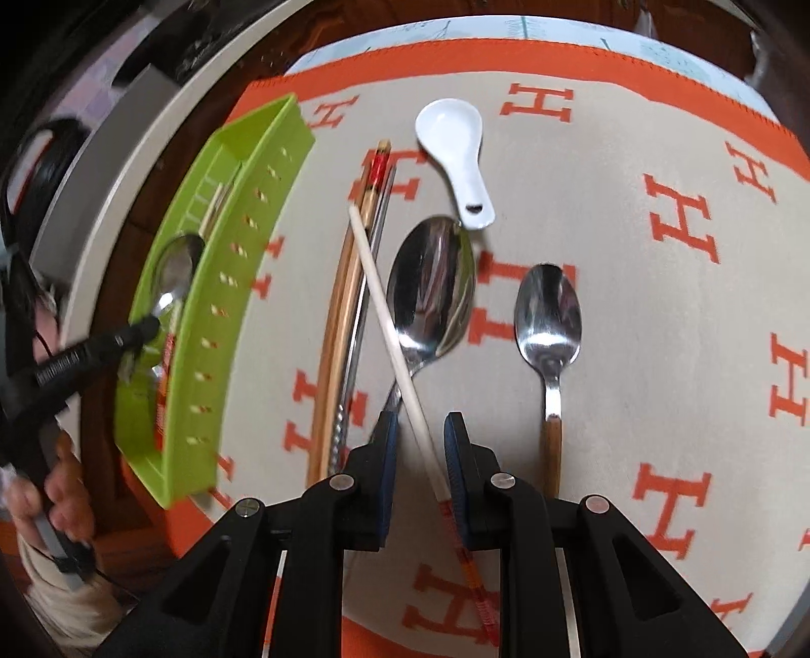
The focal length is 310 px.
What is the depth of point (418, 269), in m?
0.127
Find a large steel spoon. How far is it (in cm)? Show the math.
Pixel: (431, 282)
Edges: (430, 217), (430, 362)
Span in the image = 362 - 217 = 145 px
Physical span: about 6.4 cm
Distance from the camera = focal length * physical span / span in the image = 310 * 6.4 / 145 = 13.7 cm
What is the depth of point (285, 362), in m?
0.165
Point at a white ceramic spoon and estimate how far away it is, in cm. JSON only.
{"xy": [448, 124], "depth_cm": 14.8}
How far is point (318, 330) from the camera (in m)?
0.162
